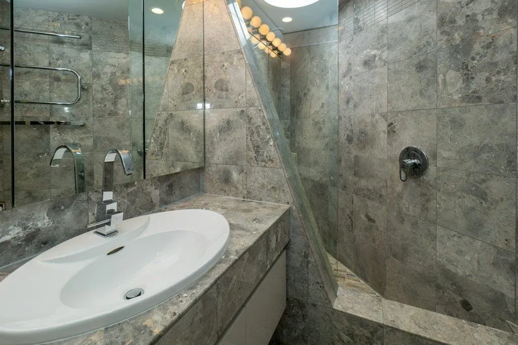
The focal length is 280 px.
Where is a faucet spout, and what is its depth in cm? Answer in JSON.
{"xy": [110, 170], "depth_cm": 79.7}
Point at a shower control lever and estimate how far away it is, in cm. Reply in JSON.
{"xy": [412, 163], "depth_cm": 129.1}
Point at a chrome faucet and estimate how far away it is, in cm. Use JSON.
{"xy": [109, 192], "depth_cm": 79.5}
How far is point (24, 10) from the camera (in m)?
0.71
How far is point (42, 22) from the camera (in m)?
0.74
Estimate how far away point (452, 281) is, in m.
1.22
